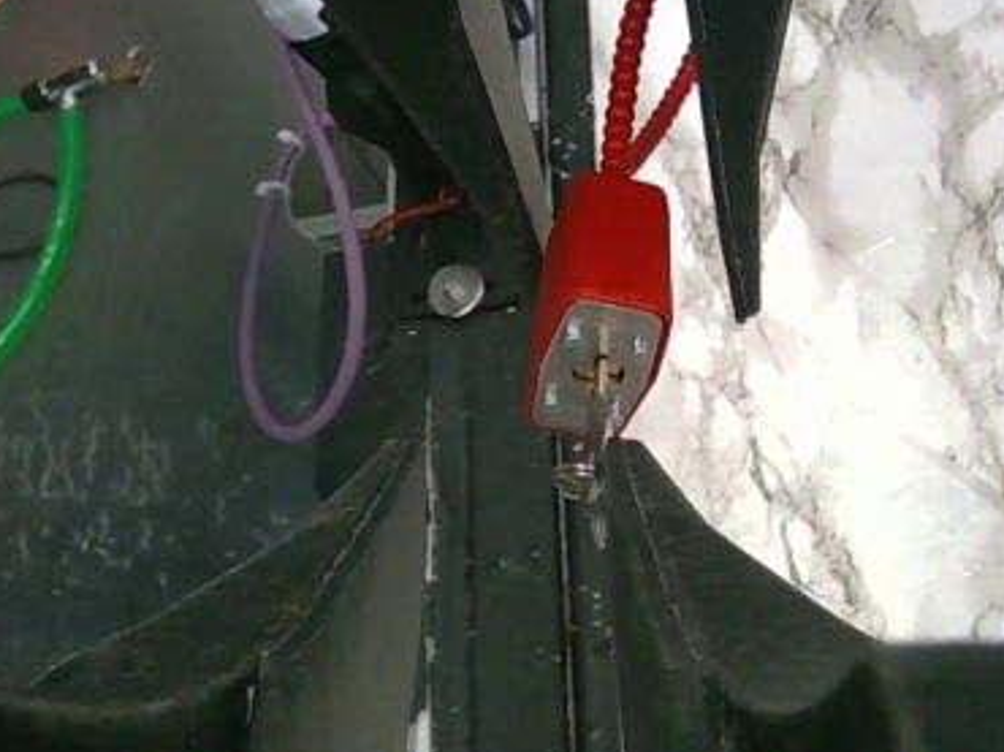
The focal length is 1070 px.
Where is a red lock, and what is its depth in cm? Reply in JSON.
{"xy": [601, 329], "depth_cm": 16.1}
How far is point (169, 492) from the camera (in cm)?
55.4
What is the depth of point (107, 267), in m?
0.627
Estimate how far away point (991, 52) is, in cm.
53.1
